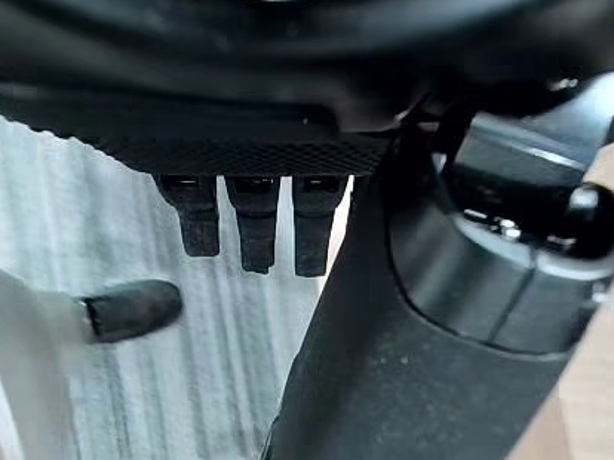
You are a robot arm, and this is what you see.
The spot at pixel (x=117, y=186) closer than 40 inches to the lens? -> Yes.
Depth to the spot at pixel (x=418, y=264), please. Give it in inches. Leave out the unit. -> 2.3
Compare the spot at pixel (x=384, y=355) with the spot at pixel (x=116, y=346): which one is closer to the camera? -> spot at pixel (x=384, y=355)
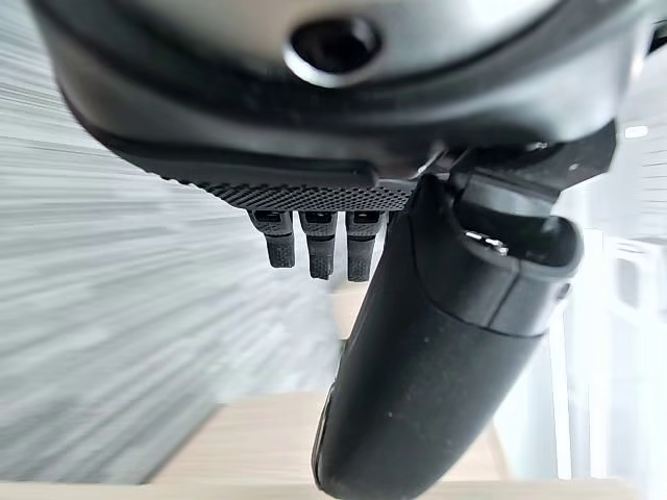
The spot at pixel (x=329, y=30) closer than 0.9 inches to the lens? -> No.
Depth to the spot at pixel (x=403, y=82), please. Give it in inches. Leave out the unit. -> 1.8
Compare the spot at pixel (x=112, y=285) with the spot at pixel (x=398, y=252): which one is closer to the camera? -> spot at pixel (x=398, y=252)
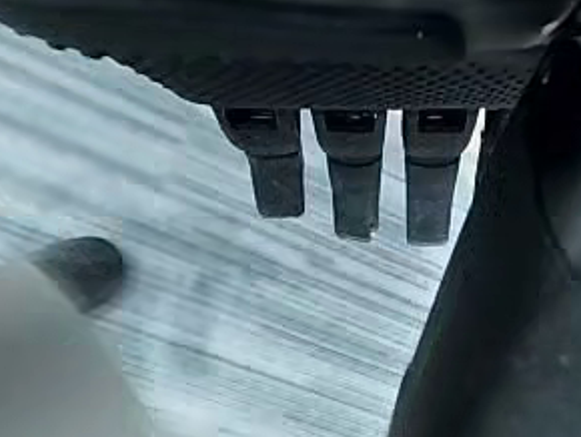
The spot at pixel (x=275, y=301) closer than 30 inches to the lens? -> Yes.
Depth to the spot at pixel (x=565, y=391), please. Give it in inches. Leave out the unit. -> 2.3
Compare the spot at pixel (x=491, y=385) with the spot at pixel (x=141, y=91): which one is closer to the camera? -> spot at pixel (x=491, y=385)
